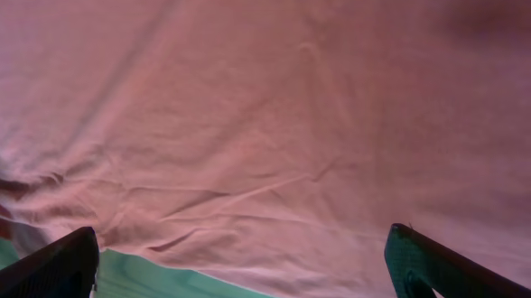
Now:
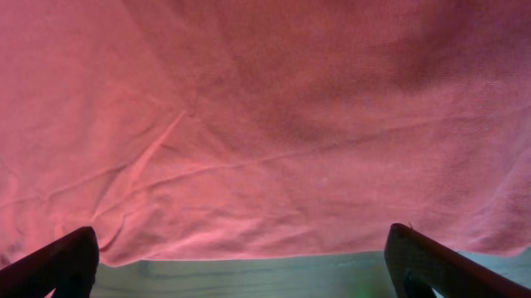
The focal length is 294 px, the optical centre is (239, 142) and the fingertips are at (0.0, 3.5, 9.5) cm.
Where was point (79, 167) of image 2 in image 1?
[180, 178]
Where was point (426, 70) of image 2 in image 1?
out of view
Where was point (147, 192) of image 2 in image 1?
[231, 219]
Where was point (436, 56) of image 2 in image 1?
out of view
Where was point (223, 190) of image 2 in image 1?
[304, 243]
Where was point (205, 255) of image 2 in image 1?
[254, 286]
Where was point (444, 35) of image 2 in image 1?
out of view
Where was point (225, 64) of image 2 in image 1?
[365, 157]
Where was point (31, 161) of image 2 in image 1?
[135, 157]
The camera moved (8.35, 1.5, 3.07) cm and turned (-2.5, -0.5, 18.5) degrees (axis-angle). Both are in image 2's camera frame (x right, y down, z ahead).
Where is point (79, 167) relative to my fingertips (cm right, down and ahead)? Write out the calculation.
Same point in image 1: (180, 178)
Lens distortion: small
Without the rotation = (180, 178) rotated by (2.5, 0.5, -18.5) degrees = (195, 182)
Shift in x = 195 - 79 = 116 px
Pixels from centre = 195 - 239 = -44 px
Depth = (focal length * move right - pixels from centre * move ahead) / shift = (294 * 8.35 - (-44) * 3.07) / 116 = (2454.9 - (-135.08)) / 116 = 2589.98 / 116 = 22.3 cm
Right of the camera = (x - centre x) * depth / focal length = (79 - 239) * 22.3 / 294 = -12.1 cm
Down from the camera = (y - centre y) * depth / focal length = (167 - 142) * 22.3 / 294 = 1.9 cm
Offset = (right, down, depth) - fingertips = (-12.1, 1.9, 22.3) - (0.0, 3.5, 9.5) = (-12.1, -1.6, 12.8) cm
Between the fingers? no
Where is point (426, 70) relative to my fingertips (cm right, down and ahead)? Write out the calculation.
Same point in image 1: out of view, so can't triangulate
Estimated depth: about 12.5 cm
Right of the camera: about 8.1 cm
Down from the camera: about -3.1 cm
Offset = (right, down, depth) - fingertips = (8.1, -3.1, 12.5) - (0.0, 3.5, 9.5) = (8.1, -6.6, 3.0) cm
Between the fingers? no
